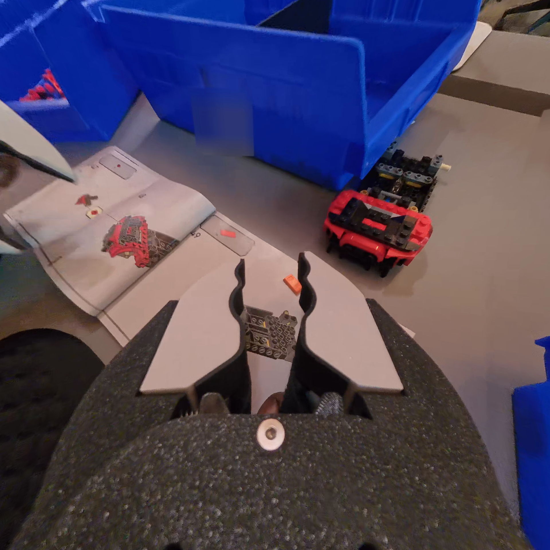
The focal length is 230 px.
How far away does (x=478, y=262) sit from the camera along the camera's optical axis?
0.551 feet

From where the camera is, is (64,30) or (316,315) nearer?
(316,315)

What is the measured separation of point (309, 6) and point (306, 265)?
0.968 ft

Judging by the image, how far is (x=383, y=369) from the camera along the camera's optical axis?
2.62 inches

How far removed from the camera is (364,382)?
63 mm

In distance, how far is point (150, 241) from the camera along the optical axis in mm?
186

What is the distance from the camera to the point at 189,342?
0.075 meters

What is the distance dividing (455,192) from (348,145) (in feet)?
0.380

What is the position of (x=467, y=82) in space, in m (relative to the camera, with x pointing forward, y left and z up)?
(0.277, -0.231, 0.232)

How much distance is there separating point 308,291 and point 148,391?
0.066m

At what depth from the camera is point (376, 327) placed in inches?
3.15

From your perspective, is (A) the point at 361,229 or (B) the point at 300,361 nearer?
(B) the point at 300,361

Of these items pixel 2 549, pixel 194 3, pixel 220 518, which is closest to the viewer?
pixel 220 518

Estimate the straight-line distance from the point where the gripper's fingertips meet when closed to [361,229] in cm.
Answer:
6.5

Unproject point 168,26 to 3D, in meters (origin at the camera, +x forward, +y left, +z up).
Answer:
(0.169, 0.078, 0.181)

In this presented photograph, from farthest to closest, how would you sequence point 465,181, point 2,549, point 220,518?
point 465,181 → point 2,549 → point 220,518

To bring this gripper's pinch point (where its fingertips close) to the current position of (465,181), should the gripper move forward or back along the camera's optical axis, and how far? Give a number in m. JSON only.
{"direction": "forward", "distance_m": 0.061}

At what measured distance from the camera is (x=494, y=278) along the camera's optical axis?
161mm

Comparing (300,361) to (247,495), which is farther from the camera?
(300,361)

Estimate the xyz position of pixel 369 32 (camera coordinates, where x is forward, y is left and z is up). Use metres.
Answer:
(0.253, -0.104, 0.266)

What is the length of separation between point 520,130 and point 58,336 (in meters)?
0.440

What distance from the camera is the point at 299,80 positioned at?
142mm

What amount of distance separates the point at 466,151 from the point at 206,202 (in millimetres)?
252

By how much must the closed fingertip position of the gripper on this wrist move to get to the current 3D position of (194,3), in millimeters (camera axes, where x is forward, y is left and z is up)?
(127, 94, 309)

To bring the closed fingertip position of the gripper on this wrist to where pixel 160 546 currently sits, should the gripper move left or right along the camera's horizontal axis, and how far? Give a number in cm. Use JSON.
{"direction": "left", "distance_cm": 1.7}

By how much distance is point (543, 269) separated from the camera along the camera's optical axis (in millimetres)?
161

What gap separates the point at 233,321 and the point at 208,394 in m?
0.027
